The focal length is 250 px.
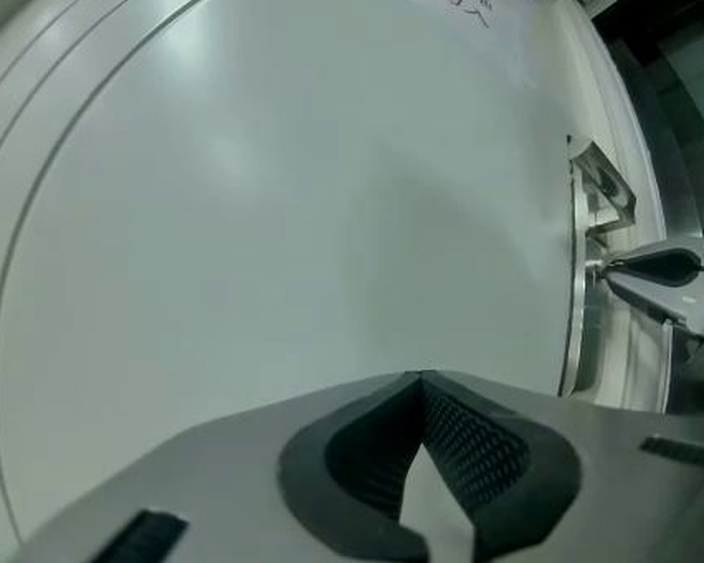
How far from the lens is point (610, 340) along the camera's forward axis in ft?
0.607

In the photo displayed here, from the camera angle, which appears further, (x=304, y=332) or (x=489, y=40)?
(x=489, y=40)

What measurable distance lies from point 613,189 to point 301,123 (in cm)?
26.7

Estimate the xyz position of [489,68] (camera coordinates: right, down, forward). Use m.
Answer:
(0.143, -0.244, 0.193)

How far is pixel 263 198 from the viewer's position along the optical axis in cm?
13.8

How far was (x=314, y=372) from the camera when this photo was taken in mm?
137

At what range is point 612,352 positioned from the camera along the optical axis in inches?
7.11

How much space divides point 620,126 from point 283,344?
0.566 m

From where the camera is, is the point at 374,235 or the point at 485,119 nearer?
the point at 374,235

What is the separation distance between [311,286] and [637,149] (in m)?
0.537

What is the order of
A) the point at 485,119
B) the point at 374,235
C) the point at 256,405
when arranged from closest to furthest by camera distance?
the point at 256,405 → the point at 374,235 → the point at 485,119

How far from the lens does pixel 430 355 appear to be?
152mm

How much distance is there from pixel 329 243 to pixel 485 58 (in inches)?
11.27

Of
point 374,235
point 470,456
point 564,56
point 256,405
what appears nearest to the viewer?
point 470,456

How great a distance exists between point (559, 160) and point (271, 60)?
0.312m

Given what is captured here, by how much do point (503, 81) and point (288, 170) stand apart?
0.875 feet

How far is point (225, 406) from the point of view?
0.411 ft

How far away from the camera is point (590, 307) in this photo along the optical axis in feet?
0.594

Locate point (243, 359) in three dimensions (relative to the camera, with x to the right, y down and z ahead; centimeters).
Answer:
(-5.7, 4.0, 13.1)

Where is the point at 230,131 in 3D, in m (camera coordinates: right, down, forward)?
(-0.078, -0.087, 0.135)

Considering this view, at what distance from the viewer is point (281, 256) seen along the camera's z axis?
13.8 cm

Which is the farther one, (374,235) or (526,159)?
(526,159)

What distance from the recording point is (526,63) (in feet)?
0.704
